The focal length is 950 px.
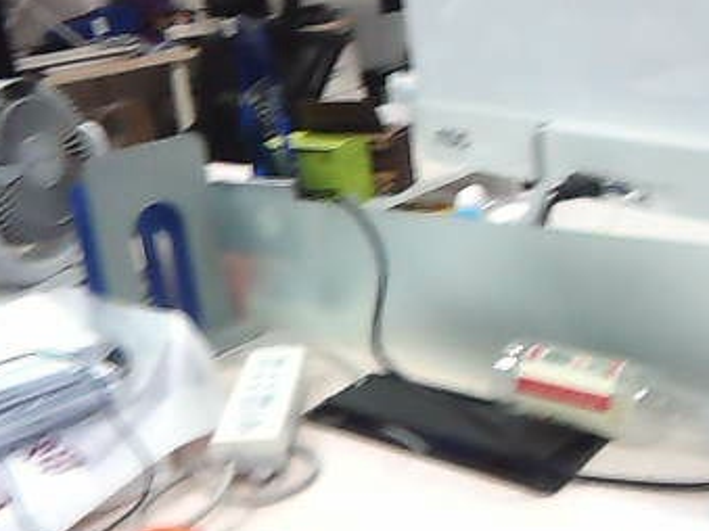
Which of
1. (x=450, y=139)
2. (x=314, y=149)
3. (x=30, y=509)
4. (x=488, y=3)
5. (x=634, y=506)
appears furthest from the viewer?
(x=314, y=149)

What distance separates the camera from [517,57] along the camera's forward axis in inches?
39.42

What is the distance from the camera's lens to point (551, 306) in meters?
0.838

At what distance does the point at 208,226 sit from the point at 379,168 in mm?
299

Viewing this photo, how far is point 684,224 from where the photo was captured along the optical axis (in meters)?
0.895

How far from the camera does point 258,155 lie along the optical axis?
3.981ft

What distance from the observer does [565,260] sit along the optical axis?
80.9 centimetres

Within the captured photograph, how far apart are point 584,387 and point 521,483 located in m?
0.095

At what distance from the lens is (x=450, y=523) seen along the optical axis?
0.702 metres

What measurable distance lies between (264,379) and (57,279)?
1.427 feet

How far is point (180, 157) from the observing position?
3.425 feet

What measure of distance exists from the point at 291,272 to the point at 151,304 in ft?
0.546

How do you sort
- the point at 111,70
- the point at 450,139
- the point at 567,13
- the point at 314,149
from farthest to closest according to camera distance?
1. the point at 111,70
2. the point at 314,149
3. the point at 450,139
4. the point at 567,13

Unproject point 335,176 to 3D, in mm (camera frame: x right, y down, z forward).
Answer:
(-24, -116, 1244)

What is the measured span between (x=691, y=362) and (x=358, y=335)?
0.369m

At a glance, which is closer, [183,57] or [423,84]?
[423,84]

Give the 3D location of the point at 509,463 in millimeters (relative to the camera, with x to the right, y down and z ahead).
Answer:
(124, 159, 759)

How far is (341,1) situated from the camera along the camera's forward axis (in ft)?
18.902

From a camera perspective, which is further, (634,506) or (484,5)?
(484,5)

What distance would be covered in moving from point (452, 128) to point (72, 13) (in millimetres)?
3720

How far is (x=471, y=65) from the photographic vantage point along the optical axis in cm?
106.6

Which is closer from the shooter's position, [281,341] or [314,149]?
[281,341]

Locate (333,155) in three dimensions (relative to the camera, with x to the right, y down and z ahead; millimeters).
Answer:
(-27, -142, 1228)
